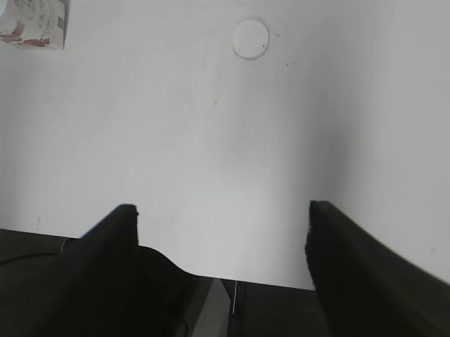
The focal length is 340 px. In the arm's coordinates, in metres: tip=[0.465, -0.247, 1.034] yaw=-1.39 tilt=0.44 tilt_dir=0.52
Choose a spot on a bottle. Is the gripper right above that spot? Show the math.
Bottle: pixel (31, 24)
Where the gripper would land: (254, 176)
Offset right in the picture ≈ -0.207 m
Offset up in the picture ≈ 0.147 m
Picture right, in the arm's axes = (cos(yaw), sin(yaw)) = (cos(-1.39), sin(-1.39)) = (0.180, -0.984)
Picture up, in the arm's axes = (-sin(yaw), cos(yaw)) = (0.984, 0.180)
Move = offset right · picture right + offset up · picture up = -0.207 · (0.180, -0.984) + 0.147 · (0.984, 0.180) = (0.107, 0.230) m
Target = tip + move = (0.465, -0.247) + (0.107, 0.230) = (0.572, -0.017) m
Distance to move = √(0.107² + 0.230²) = 0.254 m
Lined up (within 0.02 m)? 0.254 ≥ 0.02, so no
